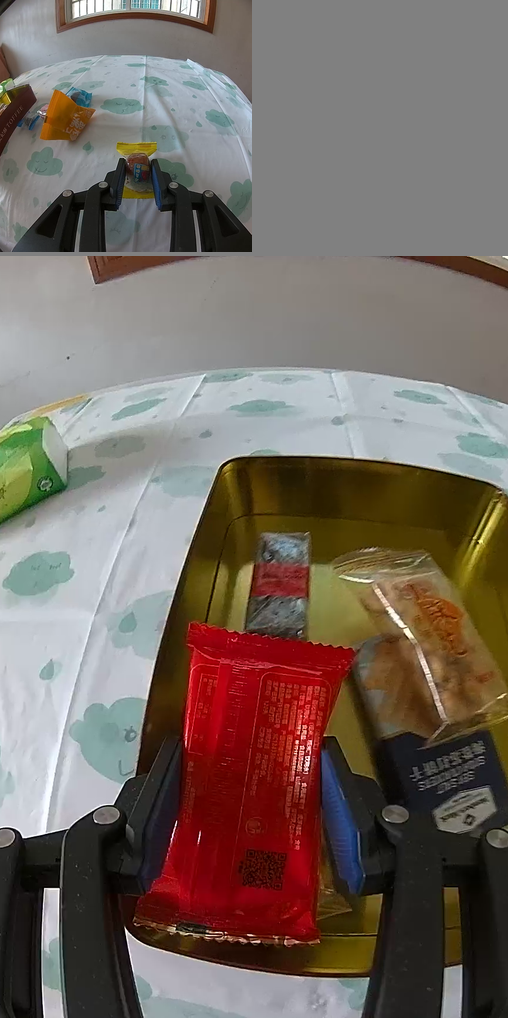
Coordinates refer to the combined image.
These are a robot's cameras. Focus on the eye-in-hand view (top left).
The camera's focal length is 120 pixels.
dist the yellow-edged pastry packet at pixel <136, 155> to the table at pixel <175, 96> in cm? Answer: 16.1 cm
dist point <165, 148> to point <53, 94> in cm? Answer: 15.7 cm
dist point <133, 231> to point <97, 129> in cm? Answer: 13.5 cm
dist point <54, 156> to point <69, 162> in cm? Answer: 2.7 cm
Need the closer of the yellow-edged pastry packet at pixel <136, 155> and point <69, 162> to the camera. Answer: The yellow-edged pastry packet at pixel <136, 155>
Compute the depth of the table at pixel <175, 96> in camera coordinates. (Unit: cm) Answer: 21.6 cm
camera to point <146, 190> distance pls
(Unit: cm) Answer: 10.0 cm
